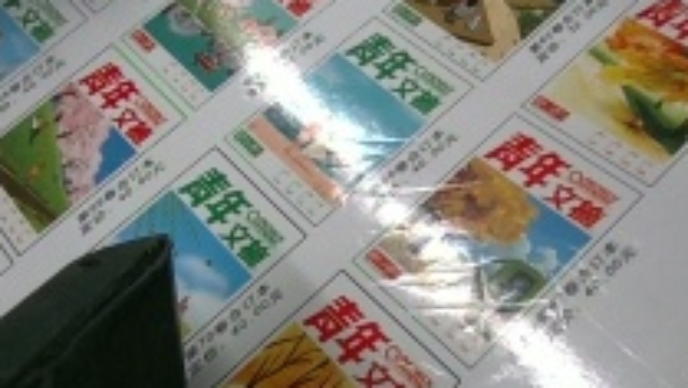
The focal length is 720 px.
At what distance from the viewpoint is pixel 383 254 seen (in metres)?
0.104

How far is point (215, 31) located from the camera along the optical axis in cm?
13.9

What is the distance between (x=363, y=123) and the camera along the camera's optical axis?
118 millimetres

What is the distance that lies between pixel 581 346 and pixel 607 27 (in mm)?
55

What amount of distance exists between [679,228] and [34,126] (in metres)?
0.113

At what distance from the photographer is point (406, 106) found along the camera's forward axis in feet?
0.386

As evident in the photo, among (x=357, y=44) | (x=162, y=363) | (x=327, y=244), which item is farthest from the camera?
(x=357, y=44)

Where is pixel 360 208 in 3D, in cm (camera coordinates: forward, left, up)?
(11.0, -0.3, -0.2)

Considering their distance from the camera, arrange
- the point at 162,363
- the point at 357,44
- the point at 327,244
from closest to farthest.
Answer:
the point at 162,363 → the point at 327,244 → the point at 357,44

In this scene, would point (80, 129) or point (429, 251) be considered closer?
point (429, 251)

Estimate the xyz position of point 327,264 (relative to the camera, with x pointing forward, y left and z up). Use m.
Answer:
(0.106, 0.002, -0.010)

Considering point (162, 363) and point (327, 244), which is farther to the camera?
point (327, 244)

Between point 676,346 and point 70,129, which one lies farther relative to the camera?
point 70,129

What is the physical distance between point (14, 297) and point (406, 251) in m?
0.056

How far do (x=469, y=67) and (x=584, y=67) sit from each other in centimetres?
1.9

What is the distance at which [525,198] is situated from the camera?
102 millimetres

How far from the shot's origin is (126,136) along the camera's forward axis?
13.2cm

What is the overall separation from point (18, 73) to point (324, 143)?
2.66 inches

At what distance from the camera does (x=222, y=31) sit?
13.9 centimetres

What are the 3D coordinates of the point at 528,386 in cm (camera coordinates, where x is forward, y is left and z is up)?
(8.7, -2.3, -2.4)

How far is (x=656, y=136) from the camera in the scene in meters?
0.101

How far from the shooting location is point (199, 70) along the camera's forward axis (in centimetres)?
13.5
